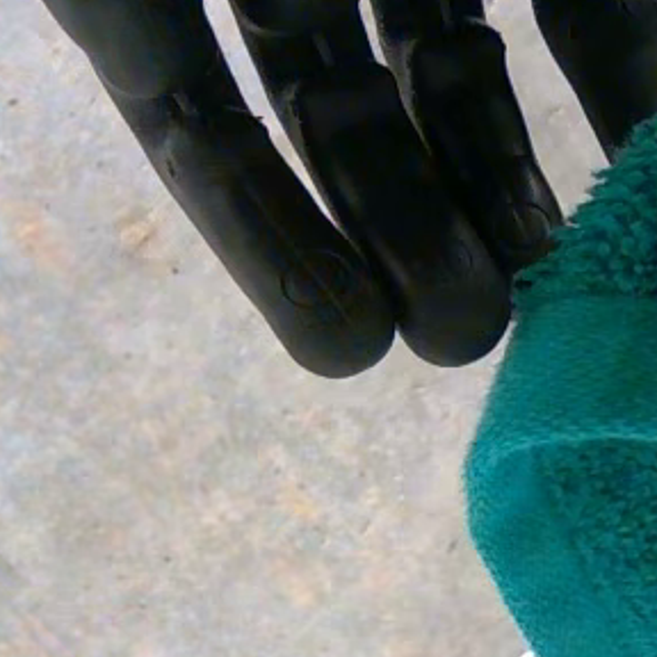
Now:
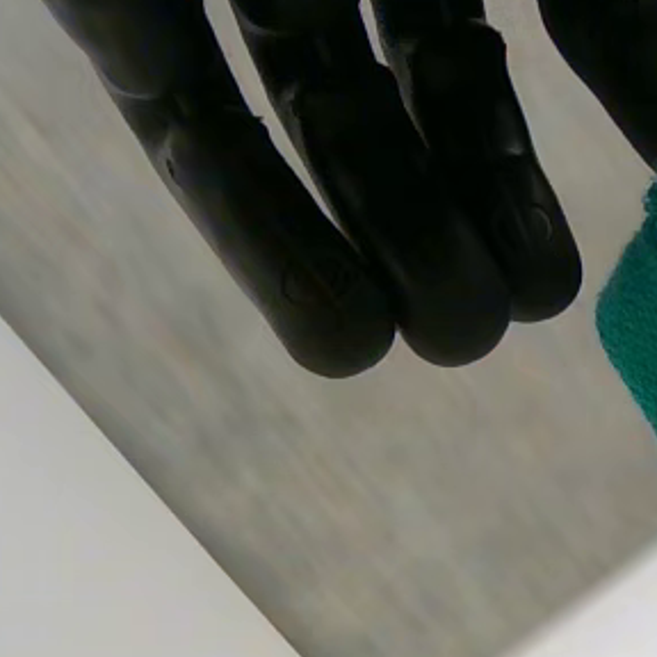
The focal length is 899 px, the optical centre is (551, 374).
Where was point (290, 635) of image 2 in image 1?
out of view
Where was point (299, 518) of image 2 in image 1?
out of view
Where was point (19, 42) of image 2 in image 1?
out of view
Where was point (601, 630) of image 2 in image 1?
out of view
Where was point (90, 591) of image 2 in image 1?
out of view
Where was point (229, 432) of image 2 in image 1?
out of view
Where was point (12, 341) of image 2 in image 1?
out of view
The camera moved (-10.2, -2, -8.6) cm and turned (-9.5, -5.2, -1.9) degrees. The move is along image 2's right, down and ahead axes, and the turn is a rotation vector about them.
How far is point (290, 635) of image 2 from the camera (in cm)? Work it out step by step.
Match in image 1: out of view, so can't triangulate
Estimated depth ≈ 74.8 cm
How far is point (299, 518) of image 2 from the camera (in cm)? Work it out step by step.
Match in image 1: out of view, so can't triangulate
Estimated depth ≈ 73.0 cm
